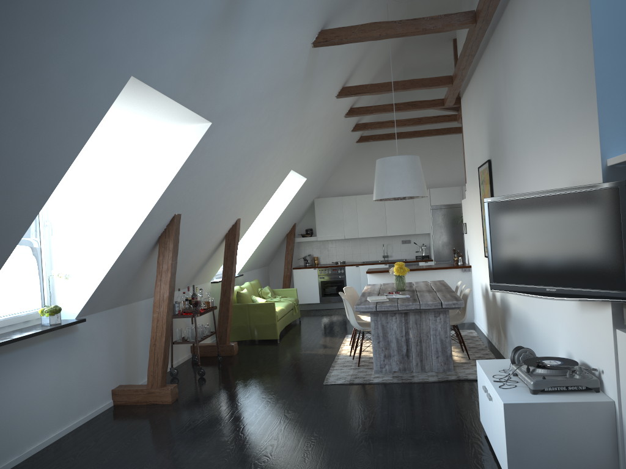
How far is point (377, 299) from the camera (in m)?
6.058
